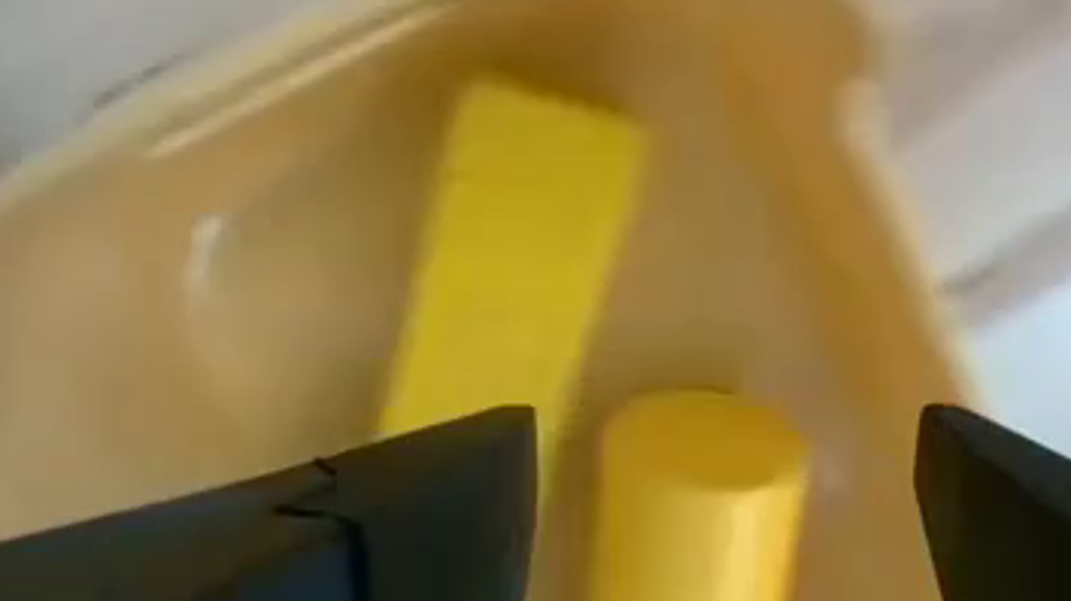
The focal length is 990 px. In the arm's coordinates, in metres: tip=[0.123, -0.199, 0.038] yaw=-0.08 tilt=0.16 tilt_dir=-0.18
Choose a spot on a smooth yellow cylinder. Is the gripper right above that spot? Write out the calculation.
Smooth yellow cylinder: at (684, 593)
Where the gripper would land: (651, 287)
Error right in the picture ~ 0.000 m
Error up in the picture ~ -0.034 m
Picture right, in the arm's axes = (cos(yaw), sin(yaw)) = (cos(-0.08), sin(-0.08)) = (0.997, -0.080)
Picture up, in the arm's axes = (-sin(yaw), cos(yaw)) = (0.080, 0.997)
Move = error right * picture right + error up * picture up = 0.000 * (0.997, -0.080) + (-0.034) * (0.080, 0.997) = (-0.003, -0.034) m
Target = tip + move = (0.123, -0.199) + (-0.003, -0.034) = (0.120, -0.233) m
Length of the move = sqrt((-0.003)**2 + (-0.034)**2) = 0.034 m
Lined up (within 0.02 m)? 0.034 >= 0.02, so no
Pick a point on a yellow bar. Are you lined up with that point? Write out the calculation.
Yellow bar: at (508, 274)
Where the gripper would land: (651, 287)
Error right in the picture ~ -0.023 m
Error up in the picture ~ 0.009 m
Picture right, in the arm's axes = (cos(yaw), sin(yaw)) = (cos(-0.08), sin(-0.08)) = (0.997, -0.080)
Picture up, in the arm's axes = (-sin(yaw), cos(yaw)) = (0.080, 0.997)
Move = error right * picture right + error up * picture up = -0.023 * (0.997, -0.080) + 0.009 * (0.080, 0.997) = (-0.022, 0.011) m
Target = tip + move = (0.123, -0.199) + (-0.022, 0.011) = (0.101, -0.188) m
Length of the move = sqrt((-0.022)**2 + 0.011**2) = 0.025 m
Lined up (within 0.02 m)? 0.025 >= 0.02, so no
